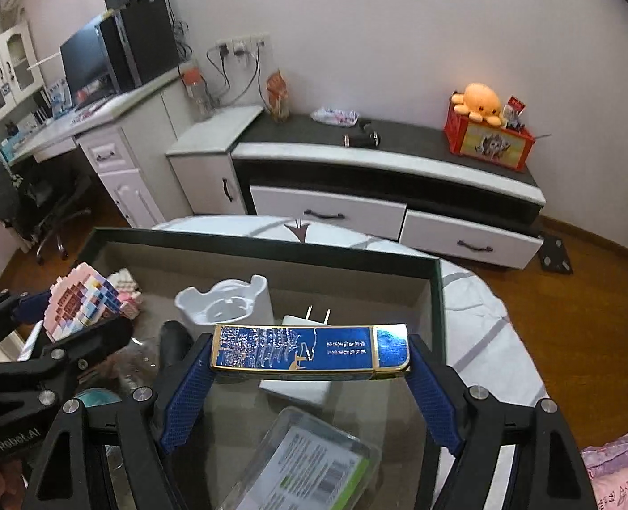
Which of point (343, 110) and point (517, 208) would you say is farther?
point (343, 110)

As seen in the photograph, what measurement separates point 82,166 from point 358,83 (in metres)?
2.138

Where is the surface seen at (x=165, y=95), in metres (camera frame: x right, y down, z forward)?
(-0.593, -0.654, 0.864)

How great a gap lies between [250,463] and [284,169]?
0.945 m

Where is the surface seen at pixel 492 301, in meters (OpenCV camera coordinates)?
(0.152, 0.038, 0.197)

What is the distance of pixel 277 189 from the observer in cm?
101.5

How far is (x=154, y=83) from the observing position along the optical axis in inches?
30.58

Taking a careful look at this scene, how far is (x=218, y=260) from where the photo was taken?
0.620 ft

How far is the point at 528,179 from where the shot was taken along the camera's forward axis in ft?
2.624

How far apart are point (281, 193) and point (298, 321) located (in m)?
0.907

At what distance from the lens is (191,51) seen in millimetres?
913

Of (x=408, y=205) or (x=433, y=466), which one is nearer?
(x=433, y=466)

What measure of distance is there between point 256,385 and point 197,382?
8.7 centimetres

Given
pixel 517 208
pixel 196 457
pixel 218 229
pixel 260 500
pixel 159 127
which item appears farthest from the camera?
pixel 159 127

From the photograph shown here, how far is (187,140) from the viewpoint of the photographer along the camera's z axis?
996 mm

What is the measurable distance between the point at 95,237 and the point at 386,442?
0.281 meters

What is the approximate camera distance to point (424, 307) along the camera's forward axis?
158 mm

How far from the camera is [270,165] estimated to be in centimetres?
95.0

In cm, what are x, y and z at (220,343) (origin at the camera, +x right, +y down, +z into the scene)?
(-3.7, 3.5, 10.2)

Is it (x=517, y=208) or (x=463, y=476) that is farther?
(x=517, y=208)

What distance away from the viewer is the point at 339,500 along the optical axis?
0.093 metres

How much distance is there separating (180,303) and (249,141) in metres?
0.976

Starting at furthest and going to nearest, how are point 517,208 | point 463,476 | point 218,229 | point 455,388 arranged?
point 517,208 > point 218,229 > point 455,388 > point 463,476
